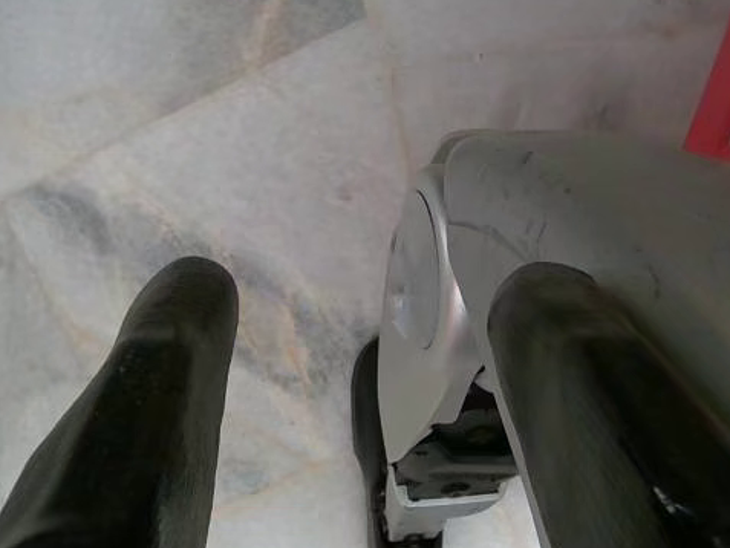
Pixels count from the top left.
Can you tell how much farther the camera is from point x=365, y=418 than from point x=400, y=513 (inches)?
3.0
Tell me whether point x=548, y=166 is closer to the camera than point x=381, y=159.
yes
Is it more than 10 inches from the camera to point x=11, y=212?
yes
